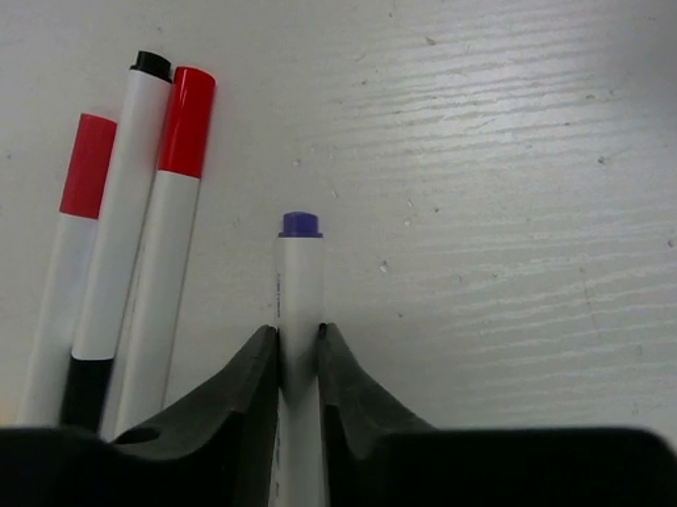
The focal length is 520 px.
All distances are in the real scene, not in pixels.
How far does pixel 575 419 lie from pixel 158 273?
12.4cm

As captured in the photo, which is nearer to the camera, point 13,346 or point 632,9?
point 632,9

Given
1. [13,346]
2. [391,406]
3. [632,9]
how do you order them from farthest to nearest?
1. [13,346]
2. [632,9]
3. [391,406]

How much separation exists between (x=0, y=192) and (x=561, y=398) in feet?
0.595

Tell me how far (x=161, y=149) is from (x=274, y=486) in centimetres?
10.5

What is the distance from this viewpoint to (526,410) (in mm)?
144

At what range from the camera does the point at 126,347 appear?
15.7 centimetres

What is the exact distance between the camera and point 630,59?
0.459 ft

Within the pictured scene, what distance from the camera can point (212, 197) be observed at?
0.504 ft

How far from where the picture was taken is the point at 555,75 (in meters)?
0.142

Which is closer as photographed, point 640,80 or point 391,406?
point 391,406

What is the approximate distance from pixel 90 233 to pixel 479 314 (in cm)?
11.6

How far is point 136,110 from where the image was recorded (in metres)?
0.148

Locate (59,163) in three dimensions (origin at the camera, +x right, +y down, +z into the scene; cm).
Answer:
(-8.8, -2.8, 16.0)

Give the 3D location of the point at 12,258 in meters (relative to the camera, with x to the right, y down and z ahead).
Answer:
(-0.105, 0.001, 0.162)

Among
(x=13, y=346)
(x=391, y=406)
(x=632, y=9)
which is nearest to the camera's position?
(x=391, y=406)

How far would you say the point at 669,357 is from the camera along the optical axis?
14.0cm

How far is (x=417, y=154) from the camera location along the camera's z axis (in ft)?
0.481

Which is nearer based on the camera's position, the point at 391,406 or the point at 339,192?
the point at 391,406

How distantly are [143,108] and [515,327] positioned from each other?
122 mm

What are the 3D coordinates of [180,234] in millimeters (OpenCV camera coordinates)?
(-46, -5, 149)

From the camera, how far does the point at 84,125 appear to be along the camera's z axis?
149 millimetres

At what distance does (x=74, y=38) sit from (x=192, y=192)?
6.4 centimetres
